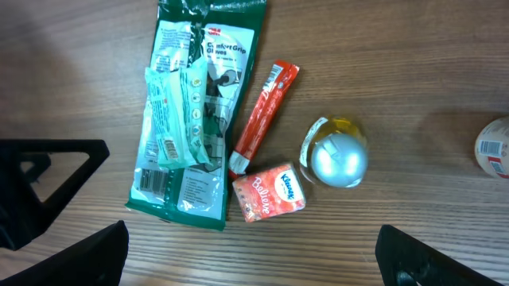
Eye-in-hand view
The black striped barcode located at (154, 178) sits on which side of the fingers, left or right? left
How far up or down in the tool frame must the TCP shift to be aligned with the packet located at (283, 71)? 2.1cm up
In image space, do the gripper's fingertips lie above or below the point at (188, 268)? above
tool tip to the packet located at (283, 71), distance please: 23.8cm
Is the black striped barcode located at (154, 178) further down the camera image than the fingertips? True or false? false
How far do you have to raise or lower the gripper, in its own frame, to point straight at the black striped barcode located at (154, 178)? 11.4cm down
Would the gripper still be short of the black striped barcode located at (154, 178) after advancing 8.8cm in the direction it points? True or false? true
